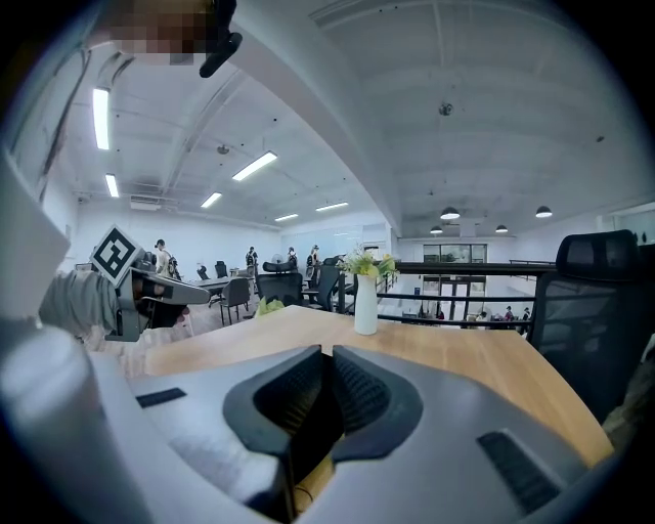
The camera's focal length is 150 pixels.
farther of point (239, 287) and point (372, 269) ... point (239, 287)
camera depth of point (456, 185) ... 336cm
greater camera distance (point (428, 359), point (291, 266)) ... point (291, 266)
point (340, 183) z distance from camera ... 437cm
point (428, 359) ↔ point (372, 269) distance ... 35cm
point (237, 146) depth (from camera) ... 245cm
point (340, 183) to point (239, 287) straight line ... 402cm
